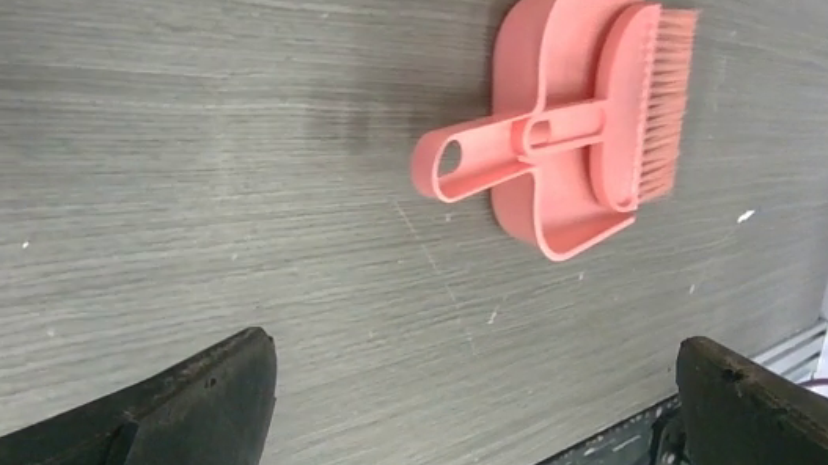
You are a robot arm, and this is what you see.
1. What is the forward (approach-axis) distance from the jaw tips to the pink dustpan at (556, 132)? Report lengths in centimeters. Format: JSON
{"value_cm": 17.8}
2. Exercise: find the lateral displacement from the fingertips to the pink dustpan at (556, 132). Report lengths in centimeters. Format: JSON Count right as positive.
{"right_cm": 3.7}
